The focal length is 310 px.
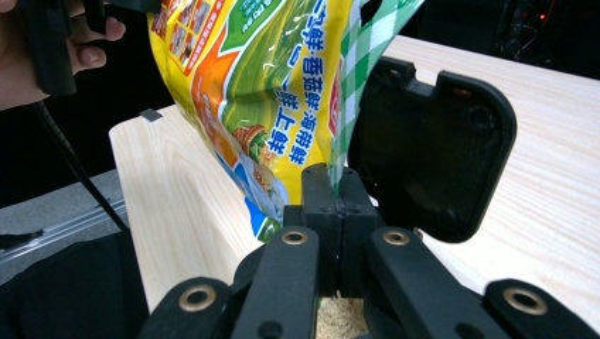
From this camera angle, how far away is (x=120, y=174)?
1.220 ft

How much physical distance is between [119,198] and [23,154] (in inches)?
13.48

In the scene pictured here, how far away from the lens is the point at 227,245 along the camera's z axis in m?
0.268

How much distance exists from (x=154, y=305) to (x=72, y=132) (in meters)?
1.166

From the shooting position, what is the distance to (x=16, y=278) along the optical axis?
0.348 m

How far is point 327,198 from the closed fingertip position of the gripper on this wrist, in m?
0.026

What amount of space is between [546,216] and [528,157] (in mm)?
83

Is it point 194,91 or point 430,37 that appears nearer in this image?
point 194,91

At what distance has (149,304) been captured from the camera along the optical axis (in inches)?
9.15

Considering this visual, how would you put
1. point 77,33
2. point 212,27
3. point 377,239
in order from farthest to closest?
point 77,33 > point 212,27 > point 377,239

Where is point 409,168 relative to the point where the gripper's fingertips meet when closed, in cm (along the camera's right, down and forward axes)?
(4.0, -0.7, 2.3)

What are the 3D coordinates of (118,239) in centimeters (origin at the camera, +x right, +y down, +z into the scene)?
(-23.6, 9.2, 39.7)

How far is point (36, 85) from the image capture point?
247 millimetres

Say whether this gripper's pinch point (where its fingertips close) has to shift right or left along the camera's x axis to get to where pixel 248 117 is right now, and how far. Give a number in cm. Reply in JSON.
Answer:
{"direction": "left", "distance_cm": 3.0}

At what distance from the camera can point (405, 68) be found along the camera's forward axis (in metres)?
0.119

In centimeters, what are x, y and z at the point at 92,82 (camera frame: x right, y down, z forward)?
(-71.9, -30.1, 106.1)

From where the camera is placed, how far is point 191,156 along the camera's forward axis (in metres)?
0.384

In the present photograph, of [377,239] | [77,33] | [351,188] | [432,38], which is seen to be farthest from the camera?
[432,38]

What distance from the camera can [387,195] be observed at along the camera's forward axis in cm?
15.2

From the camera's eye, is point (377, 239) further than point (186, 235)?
No

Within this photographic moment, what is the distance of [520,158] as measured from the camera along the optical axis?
31.2 centimetres

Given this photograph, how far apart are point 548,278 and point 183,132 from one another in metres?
0.424

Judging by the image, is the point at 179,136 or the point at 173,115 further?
the point at 173,115

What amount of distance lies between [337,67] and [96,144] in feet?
4.420

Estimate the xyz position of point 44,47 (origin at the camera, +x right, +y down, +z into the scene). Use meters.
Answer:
(-0.191, -0.091, 0.229)

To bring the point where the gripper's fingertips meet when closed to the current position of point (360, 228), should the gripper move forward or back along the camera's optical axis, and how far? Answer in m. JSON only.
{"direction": "back", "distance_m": 0.033}
